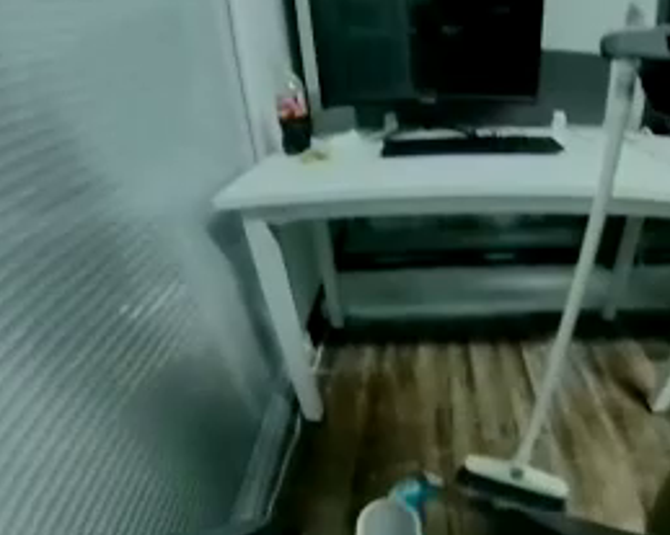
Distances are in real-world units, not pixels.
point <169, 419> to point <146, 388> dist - 88 millimeters
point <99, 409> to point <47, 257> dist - 226 millimeters
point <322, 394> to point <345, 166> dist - 751 millimeters
